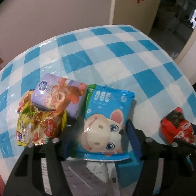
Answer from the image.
Seen from the camera, the surface at [121, 64] lies at a depth of 0.18 meters.
The 3D distance between the crumpled yellow snack wrapper at [39, 128] and the table at [119, 49] comes to 0.22 meters.
In the real scene, the surface at [139, 166] and the purple snack pack at [59, 96] are separated by 0.15 meters, point to point.
The distance of the surface at [115, 129] from the surface at [136, 111] is about 0.07 meters.
The surface at [84, 39] and the surface at [129, 104] sit about 0.22 meters from each other.
From the lens, the table at [119, 49] is about 0.20 meters away.
